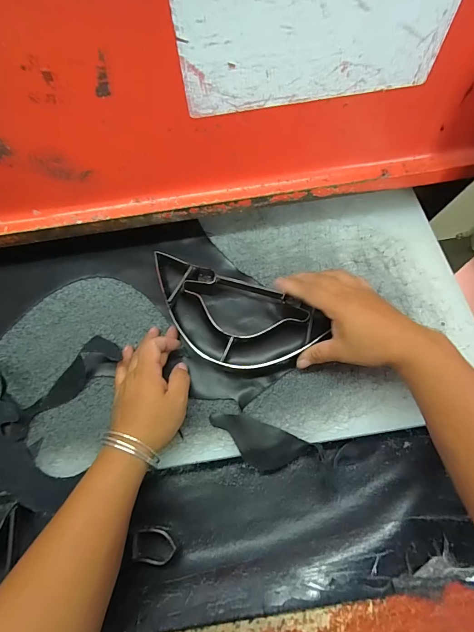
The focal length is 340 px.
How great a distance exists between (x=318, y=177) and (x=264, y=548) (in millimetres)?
442

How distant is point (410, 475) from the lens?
0.39 meters

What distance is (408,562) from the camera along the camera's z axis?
0.34 metres

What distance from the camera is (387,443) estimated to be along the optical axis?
0.41 meters

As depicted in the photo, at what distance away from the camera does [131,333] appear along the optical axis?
44.3 centimetres

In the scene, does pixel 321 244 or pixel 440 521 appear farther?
pixel 321 244

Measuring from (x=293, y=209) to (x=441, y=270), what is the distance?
0.723 feet

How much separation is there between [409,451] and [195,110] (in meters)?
0.45

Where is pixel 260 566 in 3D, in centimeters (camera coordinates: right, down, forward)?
(2.5, 26.1, 35.5)

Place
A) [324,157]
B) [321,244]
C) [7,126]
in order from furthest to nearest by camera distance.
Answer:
[321,244]
[324,157]
[7,126]

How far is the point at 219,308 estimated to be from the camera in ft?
1.50

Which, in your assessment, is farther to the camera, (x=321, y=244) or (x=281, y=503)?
(x=321, y=244)

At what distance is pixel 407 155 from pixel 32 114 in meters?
0.43

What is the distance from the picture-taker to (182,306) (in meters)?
0.44

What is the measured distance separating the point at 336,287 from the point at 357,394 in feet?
0.43

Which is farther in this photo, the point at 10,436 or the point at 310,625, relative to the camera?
the point at 10,436

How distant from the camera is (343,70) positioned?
0.33 metres

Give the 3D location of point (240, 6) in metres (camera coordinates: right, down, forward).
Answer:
(0.003, -0.248, 0.272)

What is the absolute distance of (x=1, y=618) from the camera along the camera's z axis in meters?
0.24

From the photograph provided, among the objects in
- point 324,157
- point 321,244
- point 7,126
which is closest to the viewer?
point 7,126

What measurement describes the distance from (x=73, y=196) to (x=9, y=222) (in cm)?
9.2

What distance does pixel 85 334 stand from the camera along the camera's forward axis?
0.44 m

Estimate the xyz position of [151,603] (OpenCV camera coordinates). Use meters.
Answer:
(-0.085, 0.287, 0.340)
